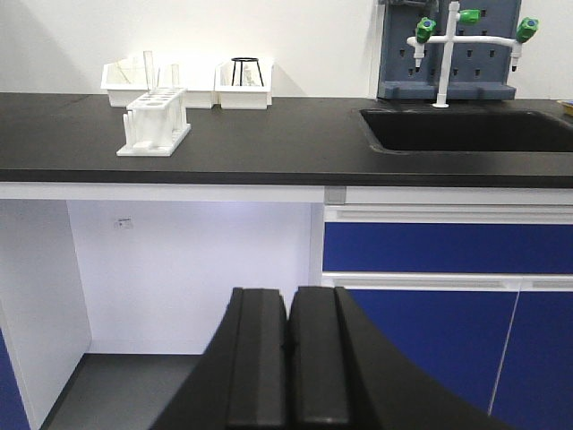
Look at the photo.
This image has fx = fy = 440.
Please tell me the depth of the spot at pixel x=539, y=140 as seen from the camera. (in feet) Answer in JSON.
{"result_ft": 4.0}
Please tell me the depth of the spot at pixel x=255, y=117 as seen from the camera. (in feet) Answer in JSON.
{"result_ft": 3.9}
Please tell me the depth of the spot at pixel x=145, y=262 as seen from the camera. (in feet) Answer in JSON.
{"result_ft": 4.2}
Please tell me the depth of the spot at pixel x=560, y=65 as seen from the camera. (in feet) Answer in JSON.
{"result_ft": 4.7}
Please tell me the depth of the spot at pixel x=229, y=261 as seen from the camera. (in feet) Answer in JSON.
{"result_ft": 4.2}
